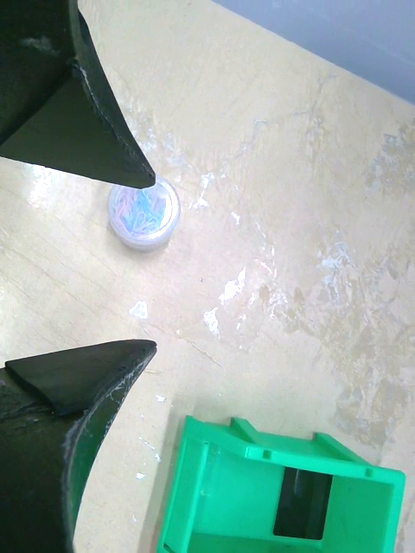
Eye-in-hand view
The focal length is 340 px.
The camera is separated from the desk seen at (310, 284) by 35.6 centimetres.
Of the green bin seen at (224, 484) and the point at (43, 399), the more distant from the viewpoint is the green bin seen at (224, 484).
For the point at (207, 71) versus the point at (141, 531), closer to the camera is the point at (141, 531).
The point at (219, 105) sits 35.1 centimetres from the camera.
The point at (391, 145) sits 39.2 centimetres from the camera.
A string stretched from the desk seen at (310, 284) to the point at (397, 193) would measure 15.8 centimetres.
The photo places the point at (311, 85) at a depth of 37.6 centimetres.
